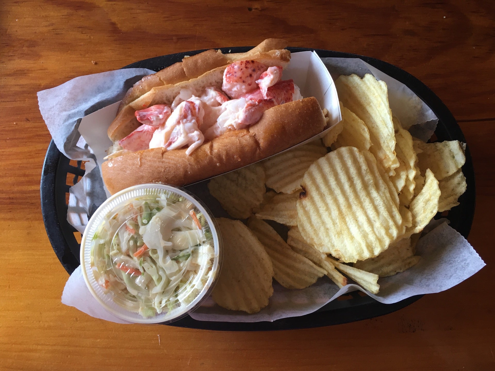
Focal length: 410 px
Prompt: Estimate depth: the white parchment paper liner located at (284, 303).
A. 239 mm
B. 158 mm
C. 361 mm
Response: A

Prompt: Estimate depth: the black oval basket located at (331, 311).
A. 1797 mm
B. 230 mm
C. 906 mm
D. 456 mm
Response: B

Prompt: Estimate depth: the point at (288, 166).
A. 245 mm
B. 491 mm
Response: A

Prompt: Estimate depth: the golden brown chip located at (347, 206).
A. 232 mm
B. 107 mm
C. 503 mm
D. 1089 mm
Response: A

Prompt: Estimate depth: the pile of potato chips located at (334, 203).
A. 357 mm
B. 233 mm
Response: B

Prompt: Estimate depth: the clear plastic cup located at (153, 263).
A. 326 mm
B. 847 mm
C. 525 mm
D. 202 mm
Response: D

